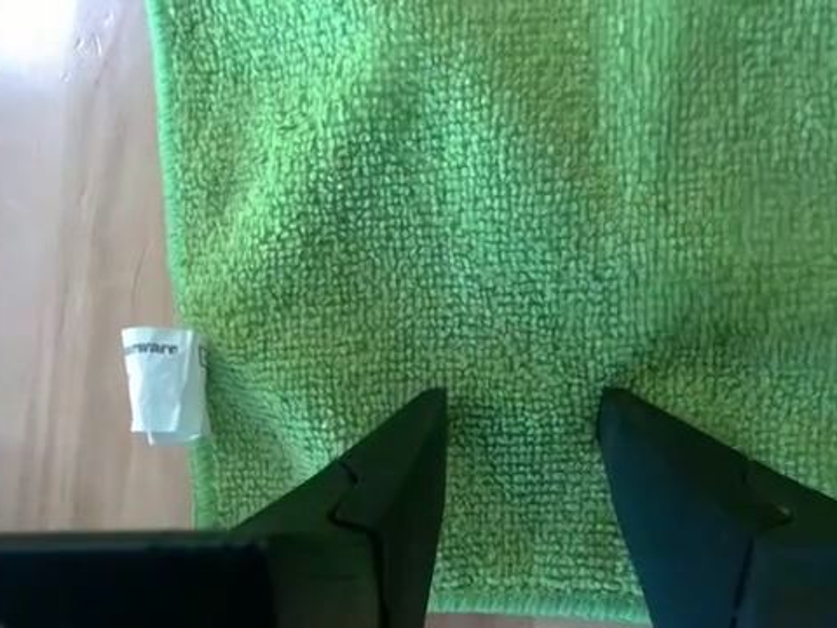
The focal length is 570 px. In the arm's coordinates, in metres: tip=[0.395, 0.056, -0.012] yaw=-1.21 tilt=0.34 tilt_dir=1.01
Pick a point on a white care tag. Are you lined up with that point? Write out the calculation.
White care tag: pixel (166, 358)
Spot straight below the gripper: (534, 418)
Offset right in the image ≈ -0.073 m
Offset up in the image ≈ 0.011 m
Image right, in the arm's axes = (cos(yaw), sin(yaw)) = (cos(-1.21), sin(-1.21)) = (0.353, -0.936)
Image up, in the arm's axes = (-sin(yaw), cos(yaw)) = (0.936, 0.353)
Move = offset right · image right + offset up · image up = -0.073 · (0.353, -0.936) + 0.011 · (0.936, 0.353) = (-0.015, 0.072) m
Target = tip + move = (0.395, 0.056) + (-0.015, 0.072) = (0.380, 0.128) m
Distance to move = √((-0.015)² + 0.072²) = 0.074 m
Lined up (within 0.02 m)? 0.074 ≥ 0.02, so no
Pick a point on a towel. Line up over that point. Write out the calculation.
Towel: pixel (534, 201)
Spot straight below the gripper: (534, 418)
Offset right in the image ≈ -0.001 m
Offset up in the image ≈ 0.041 m
Image right, in the arm's axes = (cos(yaw), sin(yaw)) = (cos(-1.21), sin(-1.21)) = (0.353, -0.936)
Image up, in the arm's axes = (-sin(yaw), cos(yaw)) = (0.936, 0.353)
Move = offset right · image right + offset up · image up = -0.001 · (0.353, -0.936) + 0.041 · (0.936, 0.353) = (0.038, 0.015) m
Target = tip + move = (0.395, 0.056) + (0.038, 0.015) = (0.433, 0.071) m
Distance to move = √(0.038² + 0.015²) = 0.041 m
Lined up already (within 0.02 m)? 0.041 ≥ 0.02, so no
